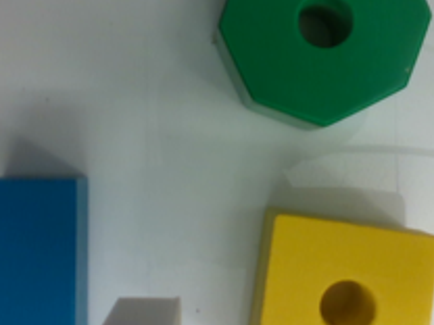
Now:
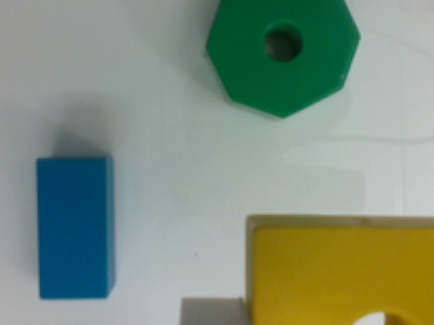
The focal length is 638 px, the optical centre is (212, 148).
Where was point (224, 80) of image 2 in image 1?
[243, 72]
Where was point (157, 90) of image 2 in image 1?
[149, 88]
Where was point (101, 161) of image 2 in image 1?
[70, 183]
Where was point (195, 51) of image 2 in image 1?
[200, 36]
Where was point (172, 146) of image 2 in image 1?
[167, 164]
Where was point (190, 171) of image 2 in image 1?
[192, 198]
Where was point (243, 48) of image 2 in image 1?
[269, 29]
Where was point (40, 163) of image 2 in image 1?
out of view
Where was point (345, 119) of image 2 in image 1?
[400, 130]
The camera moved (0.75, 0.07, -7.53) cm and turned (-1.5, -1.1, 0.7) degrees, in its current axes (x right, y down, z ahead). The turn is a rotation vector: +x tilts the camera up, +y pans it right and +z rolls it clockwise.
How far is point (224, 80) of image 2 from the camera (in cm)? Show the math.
Same point in image 1: (243, 72)
Lens distortion: small
With the camera's turn undone = (243, 72) rotated by (1.5, 1.1, -0.7) degrees = (254, 54)
Shift in x = 254 - 224 = 30 px
Pixels from centre = 254 - 212 = 42 px
Depth = (focal length * move right - pixels from centre * move ahead) / shift = (638 * 0.75 - 42 * (-7.53)) / 30 = (478.5 - (-316.26)) / 30 = 794.76 / 30 = 26.5 cm
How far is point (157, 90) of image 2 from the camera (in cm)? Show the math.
Same point in image 1: (149, 88)
Lens distortion: small
With the camera's turn undone = (149, 88) rotated by (1.5, 1.1, -0.7) degrees = (160, 72)
Shift in y = 72 - 90 = -18 px
Pixels from centre = 72 - 148 = -76 px
Depth = (focal length * move down - pixels from centre * move ahead) / shift = (638 * 0.07 - (-76) * (-7.53)) / (-18) = (44.66 - 572.28) / (-18) = -527.62 / (-18) = 29.3 cm
